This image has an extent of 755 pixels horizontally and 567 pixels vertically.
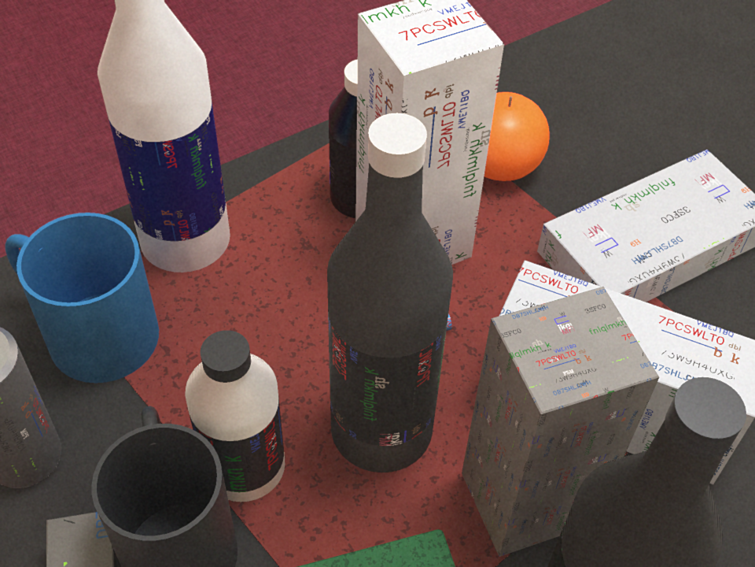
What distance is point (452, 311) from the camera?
833 mm

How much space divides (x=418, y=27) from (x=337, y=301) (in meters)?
0.210

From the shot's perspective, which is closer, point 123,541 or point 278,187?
point 123,541

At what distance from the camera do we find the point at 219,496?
2.016 feet

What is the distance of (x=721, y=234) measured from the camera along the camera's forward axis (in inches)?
33.11

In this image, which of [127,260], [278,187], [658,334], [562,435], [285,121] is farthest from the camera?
[285,121]

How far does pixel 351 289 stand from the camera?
59.5 cm

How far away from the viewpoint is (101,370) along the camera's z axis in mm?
771

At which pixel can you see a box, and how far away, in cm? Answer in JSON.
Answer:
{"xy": [551, 413], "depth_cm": 55.7}

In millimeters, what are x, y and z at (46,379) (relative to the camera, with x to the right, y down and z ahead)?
(-254, 73, 787)

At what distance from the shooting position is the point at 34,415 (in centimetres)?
68.3

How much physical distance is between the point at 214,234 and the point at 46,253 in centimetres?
13.6

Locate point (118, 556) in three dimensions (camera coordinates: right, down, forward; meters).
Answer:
(-0.162, 0.170, 0.641)

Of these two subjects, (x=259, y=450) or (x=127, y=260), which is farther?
(x=127, y=260)

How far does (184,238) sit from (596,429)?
377mm

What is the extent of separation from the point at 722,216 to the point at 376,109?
1.043 feet

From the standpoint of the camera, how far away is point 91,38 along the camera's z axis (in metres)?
2.151

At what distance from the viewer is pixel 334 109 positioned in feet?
2.689
